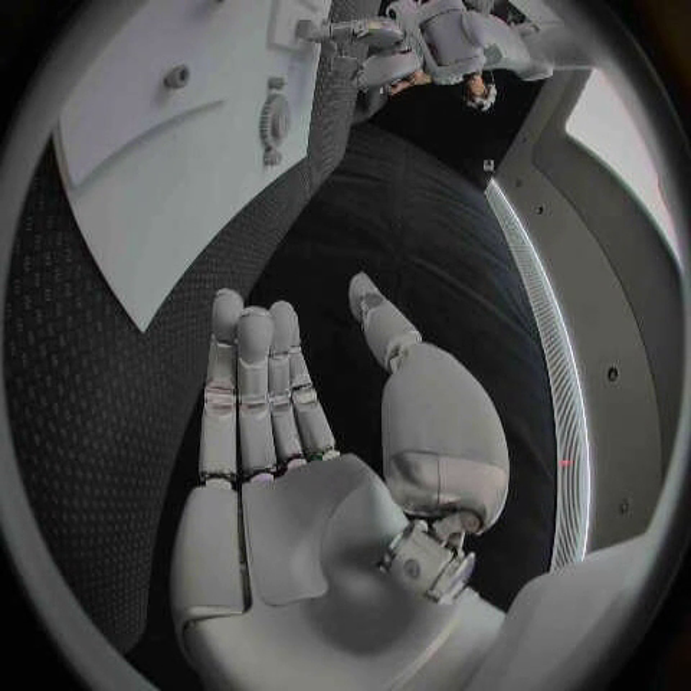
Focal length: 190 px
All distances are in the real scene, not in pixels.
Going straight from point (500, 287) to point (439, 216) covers 706 mm.
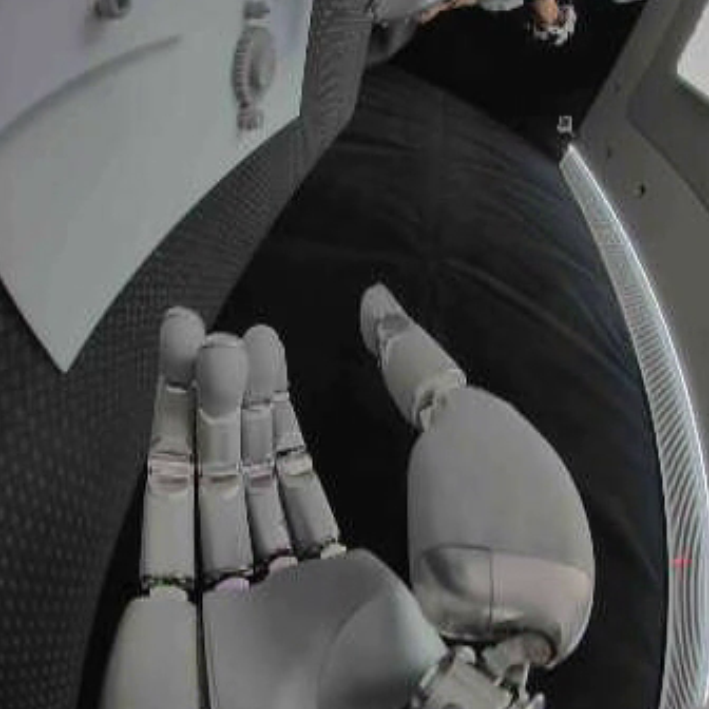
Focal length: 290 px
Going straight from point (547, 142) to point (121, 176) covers 3940 mm.
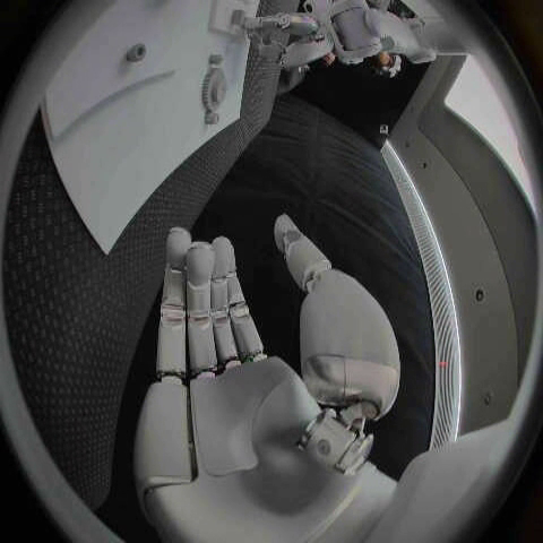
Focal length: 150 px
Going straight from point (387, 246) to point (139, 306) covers 1564 mm.
